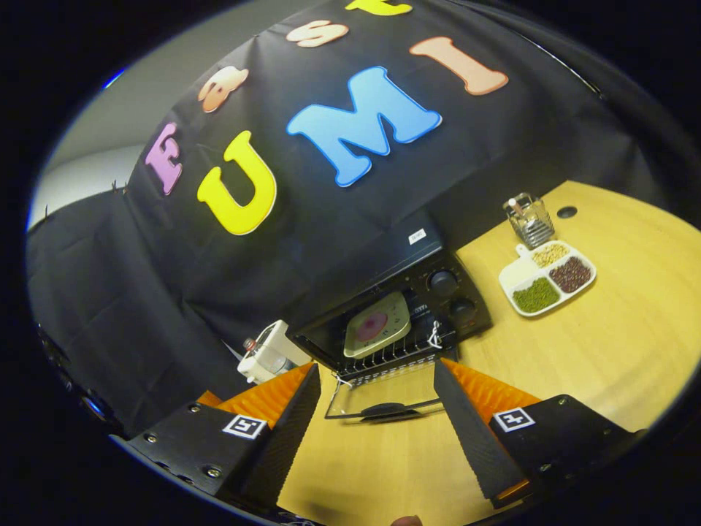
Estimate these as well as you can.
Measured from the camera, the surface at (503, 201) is 502 mm away.
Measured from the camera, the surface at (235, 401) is 86 mm away.
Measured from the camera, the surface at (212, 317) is 857 mm away.
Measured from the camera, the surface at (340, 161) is 547 mm away.
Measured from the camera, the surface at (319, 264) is 712 mm away.
